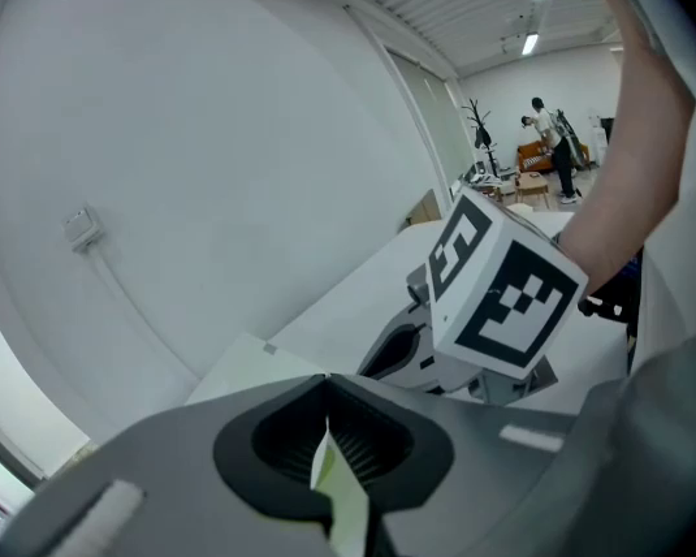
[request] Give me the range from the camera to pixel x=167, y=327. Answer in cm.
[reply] 35.9 cm.
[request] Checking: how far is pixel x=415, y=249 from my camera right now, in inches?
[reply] 22.1 in.
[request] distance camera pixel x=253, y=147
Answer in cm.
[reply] 48.2 cm.
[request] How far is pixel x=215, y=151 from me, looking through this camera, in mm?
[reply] 412 mm.
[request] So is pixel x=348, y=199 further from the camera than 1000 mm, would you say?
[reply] No.
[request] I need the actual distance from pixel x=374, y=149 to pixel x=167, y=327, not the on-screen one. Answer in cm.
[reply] 107.7 cm.
